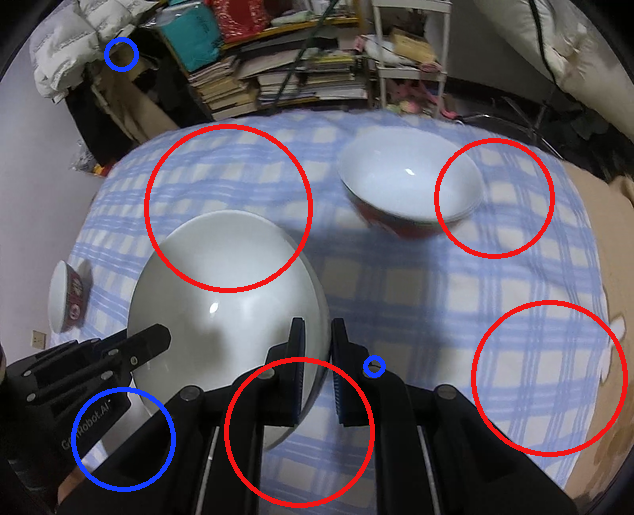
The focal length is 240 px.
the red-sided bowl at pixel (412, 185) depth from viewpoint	21 centimeters
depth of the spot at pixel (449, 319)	16 centimeters
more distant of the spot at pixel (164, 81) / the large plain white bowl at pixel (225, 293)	the spot at pixel (164, 81)
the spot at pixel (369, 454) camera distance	14 centimeters
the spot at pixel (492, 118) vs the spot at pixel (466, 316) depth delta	46 centimeters
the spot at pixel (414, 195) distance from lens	21 centimeters
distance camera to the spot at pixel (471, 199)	15 centimeters
